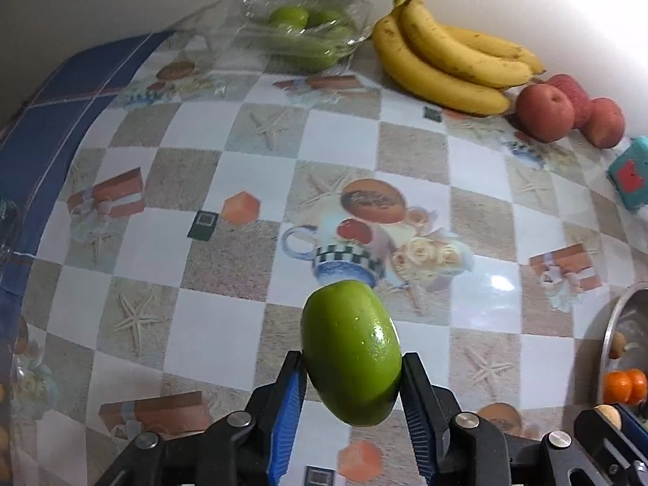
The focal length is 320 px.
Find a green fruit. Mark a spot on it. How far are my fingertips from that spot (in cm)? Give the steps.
Where the fingertips would meet: at (347, 358), depth ≈ 13.1 cm
Green fruit: at (347, 331), depth ≈ 10.3 cm
Ahead = object depth - fingertip depth = 10.3 - 13.1 = -2.8 cm
Right of the fingertips ≈ 0.0 cm
Down from the fingertips ≈ -1.7 cm
Distance = sqrt(ahead^2 + right^2 + down^2) = sqrt((-2.8)^2 + 0.0^2 + (-1.7)^2) = 3.3 cm
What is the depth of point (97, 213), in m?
0.209
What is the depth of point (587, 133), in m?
0.326
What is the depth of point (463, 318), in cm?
22.2
